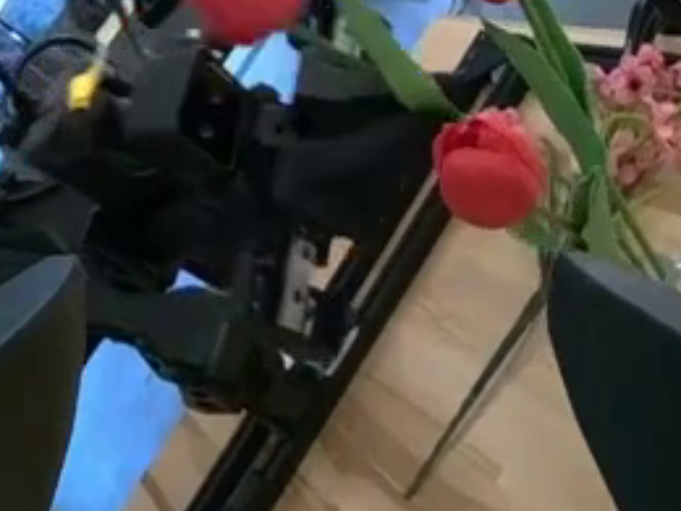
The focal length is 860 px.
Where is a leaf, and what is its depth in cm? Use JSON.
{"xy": [567, 116], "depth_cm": 39.5}
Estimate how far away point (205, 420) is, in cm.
84.8
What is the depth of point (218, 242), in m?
0.42
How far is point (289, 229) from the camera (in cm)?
39.4
